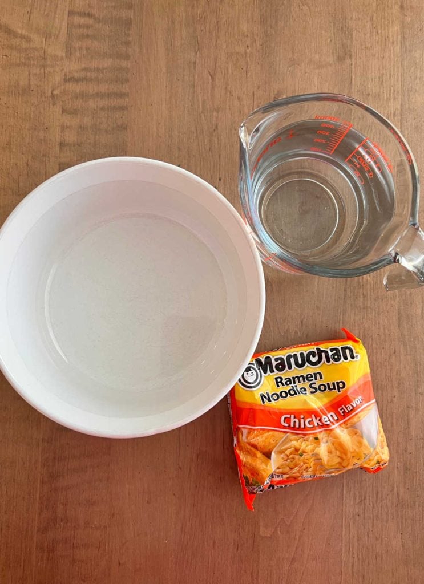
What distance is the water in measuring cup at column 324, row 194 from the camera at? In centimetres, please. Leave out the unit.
52.8
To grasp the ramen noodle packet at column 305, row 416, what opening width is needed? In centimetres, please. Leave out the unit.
11.2
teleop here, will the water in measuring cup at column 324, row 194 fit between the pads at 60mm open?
No
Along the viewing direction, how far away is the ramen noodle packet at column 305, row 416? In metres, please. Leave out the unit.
0.530
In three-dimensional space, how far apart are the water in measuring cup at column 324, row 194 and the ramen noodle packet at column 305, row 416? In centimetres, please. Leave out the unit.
17.4
